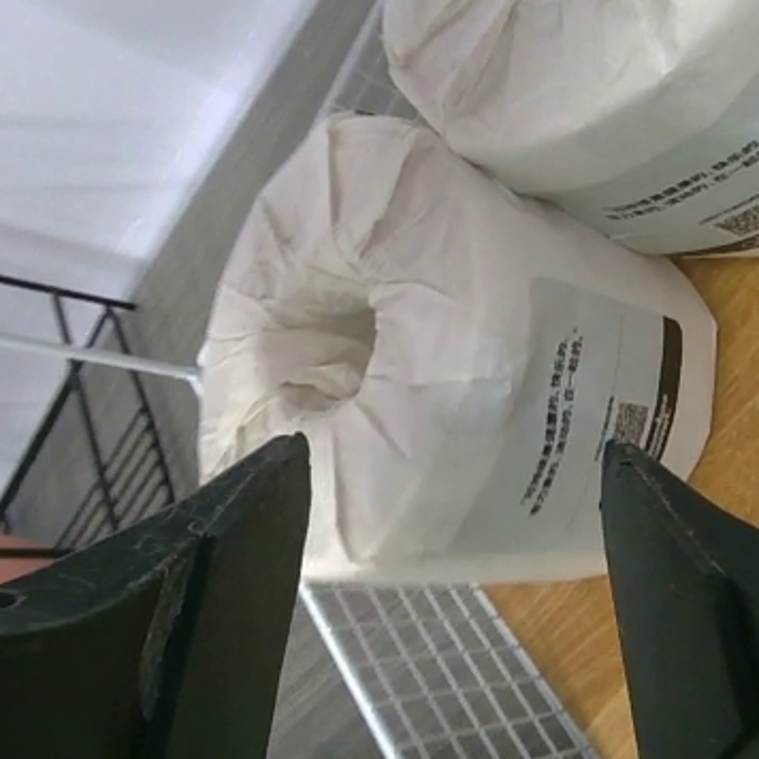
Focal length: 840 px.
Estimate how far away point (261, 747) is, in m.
0.12
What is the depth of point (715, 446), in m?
0.24
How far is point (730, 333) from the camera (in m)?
0.24
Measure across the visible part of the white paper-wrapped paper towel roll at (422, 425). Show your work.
Physical size ≈ 9.1 cm
Edges: (338, 578), (545, 206)
Size in the image = sqrt((545 - 338)^2 + (578 - 206)^2) = 426 px
